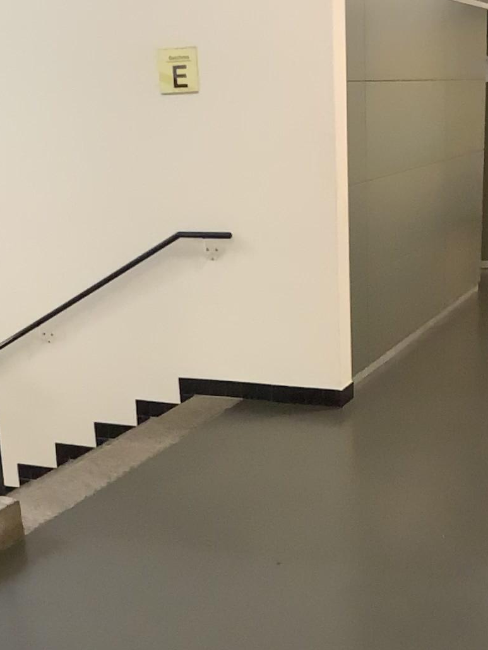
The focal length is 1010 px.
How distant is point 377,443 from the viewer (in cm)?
459

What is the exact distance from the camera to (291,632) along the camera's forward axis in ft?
9.60

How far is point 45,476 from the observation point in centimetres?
438

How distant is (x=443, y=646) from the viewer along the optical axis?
280 centimetres

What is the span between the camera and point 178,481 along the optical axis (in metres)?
4.26

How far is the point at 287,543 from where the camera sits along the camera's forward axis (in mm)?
3573

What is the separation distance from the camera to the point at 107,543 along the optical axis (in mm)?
3647

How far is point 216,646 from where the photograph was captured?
2862 mm
